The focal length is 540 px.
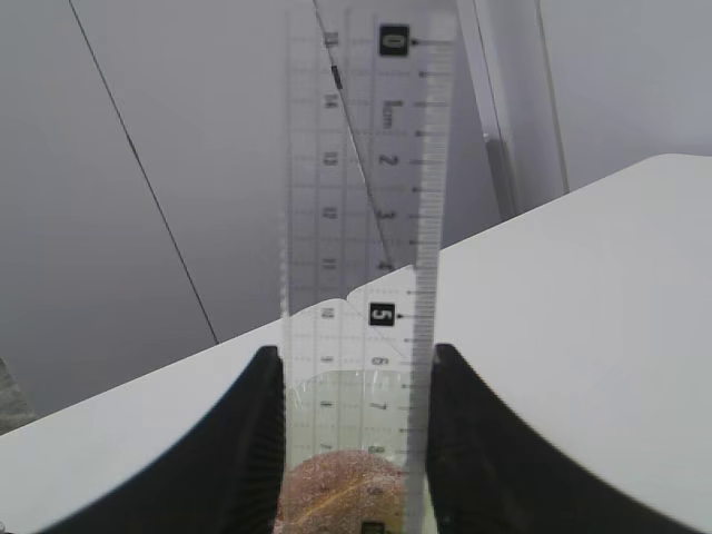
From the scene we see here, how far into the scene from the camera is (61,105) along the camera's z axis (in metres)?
0.988

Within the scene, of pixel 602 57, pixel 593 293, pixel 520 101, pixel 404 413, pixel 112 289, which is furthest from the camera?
pixel 520 101

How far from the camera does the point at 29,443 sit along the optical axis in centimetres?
64.7

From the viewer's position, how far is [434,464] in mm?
97

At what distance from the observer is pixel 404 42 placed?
98 mm

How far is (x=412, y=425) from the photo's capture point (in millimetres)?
111

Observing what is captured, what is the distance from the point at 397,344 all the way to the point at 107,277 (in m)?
1.107

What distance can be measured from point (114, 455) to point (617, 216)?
0.695 meters

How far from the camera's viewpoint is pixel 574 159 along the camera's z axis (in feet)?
3.771

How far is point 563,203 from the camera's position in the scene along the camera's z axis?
2.879 ft

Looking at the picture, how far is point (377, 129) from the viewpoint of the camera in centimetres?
10.1

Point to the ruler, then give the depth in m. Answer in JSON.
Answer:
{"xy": [366, 257], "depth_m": 0.106}

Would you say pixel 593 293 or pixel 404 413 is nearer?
pixel 404 413

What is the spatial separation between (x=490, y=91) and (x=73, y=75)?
899 millimetres

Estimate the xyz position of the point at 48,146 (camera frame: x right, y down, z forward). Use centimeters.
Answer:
(-56.3, -18.0, 99.9)

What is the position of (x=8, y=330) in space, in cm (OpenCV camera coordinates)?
(-68.6, 16.8, 107.9)

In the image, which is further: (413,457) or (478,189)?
(478,189)

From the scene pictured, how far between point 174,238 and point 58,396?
0.417m
